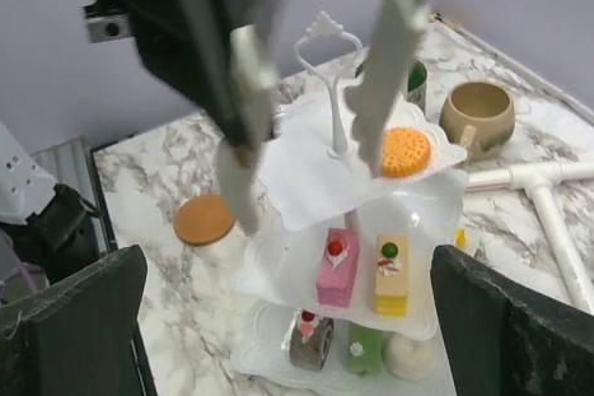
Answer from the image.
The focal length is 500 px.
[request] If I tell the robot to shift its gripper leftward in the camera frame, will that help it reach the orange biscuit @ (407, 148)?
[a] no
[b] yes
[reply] a
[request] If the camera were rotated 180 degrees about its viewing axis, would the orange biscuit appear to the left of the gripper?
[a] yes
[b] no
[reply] a
